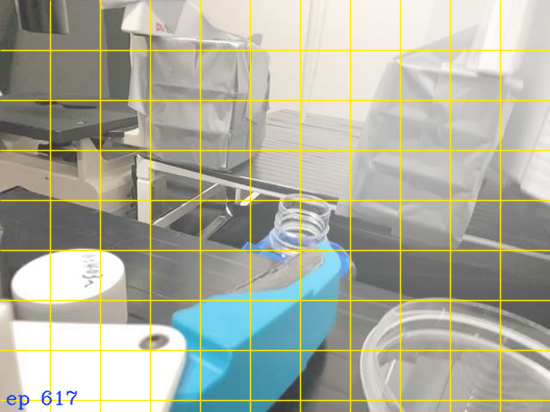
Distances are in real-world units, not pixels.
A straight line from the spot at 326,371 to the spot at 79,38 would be 1.14 metres long.
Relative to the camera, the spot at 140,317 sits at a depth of 0.17 metres.
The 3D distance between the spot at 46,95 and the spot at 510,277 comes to 0.59 metres.
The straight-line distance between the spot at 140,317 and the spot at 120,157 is 0.30 metres.
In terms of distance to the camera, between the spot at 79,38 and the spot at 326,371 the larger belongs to the spot at 79,38.
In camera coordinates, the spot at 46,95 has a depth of 0.50 metres.
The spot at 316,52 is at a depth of 0.28 metres.
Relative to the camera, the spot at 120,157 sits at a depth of 0.43 metres.
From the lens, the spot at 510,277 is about 0.38 metres away.
